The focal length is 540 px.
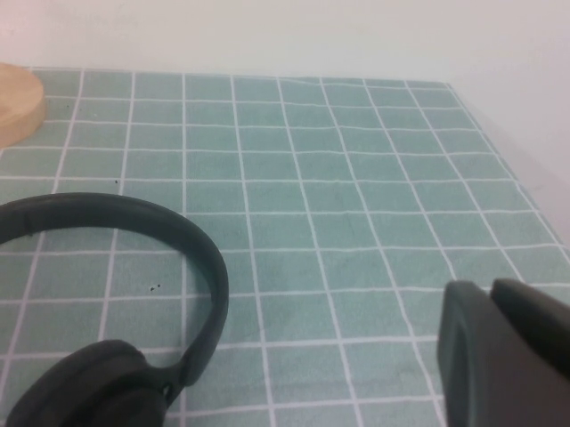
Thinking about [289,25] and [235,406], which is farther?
[289,25]

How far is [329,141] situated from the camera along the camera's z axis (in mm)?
527

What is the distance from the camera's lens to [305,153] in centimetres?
50.8

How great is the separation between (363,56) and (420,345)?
37.3 centimetres

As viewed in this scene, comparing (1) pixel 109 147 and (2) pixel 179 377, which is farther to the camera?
(1) pixel 109 147

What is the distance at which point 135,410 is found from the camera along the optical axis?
0.25 metres

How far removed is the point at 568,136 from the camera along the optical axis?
0.72 m

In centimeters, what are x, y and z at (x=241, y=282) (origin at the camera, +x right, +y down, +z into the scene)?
(-2.5, 4.4, 37.9)

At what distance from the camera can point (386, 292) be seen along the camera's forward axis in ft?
1.27

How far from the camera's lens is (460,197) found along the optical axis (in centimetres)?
48.5

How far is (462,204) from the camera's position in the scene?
47.8 centimetres

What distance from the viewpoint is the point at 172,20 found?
0.56 metres

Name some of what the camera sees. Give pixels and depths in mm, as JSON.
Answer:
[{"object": "headband", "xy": [134, 214], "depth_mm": 398}]

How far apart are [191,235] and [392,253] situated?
0.15 meters

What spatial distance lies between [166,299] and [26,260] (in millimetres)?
102

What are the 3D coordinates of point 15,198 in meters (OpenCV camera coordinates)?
(-0.201, -0.016, 0.416)

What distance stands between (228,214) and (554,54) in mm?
462

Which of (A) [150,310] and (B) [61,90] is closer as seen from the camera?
(A) [150,310]
